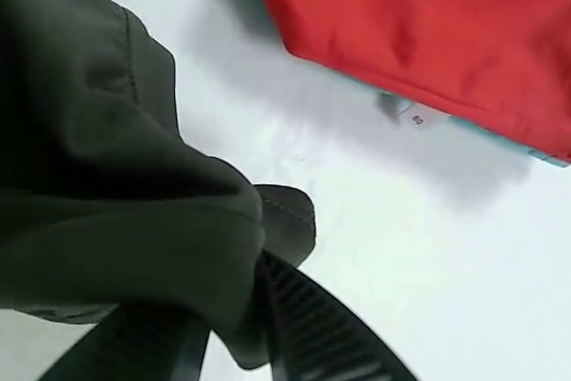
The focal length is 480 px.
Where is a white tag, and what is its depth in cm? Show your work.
Position in the image: (418, 115)
Endpoints: (404, 110), (438, 123)
Size in the image = sqrt((438 - 404)^2 + (123 - 110)^2) = 36 px
Physical size: about 1.6 cm
Distance from the camera = focal length * physical size / size in the image = 480 * 1.6 / 36 = 21.3 cm
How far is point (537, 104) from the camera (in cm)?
19.4
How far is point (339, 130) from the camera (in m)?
0.214
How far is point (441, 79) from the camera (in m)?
0.189
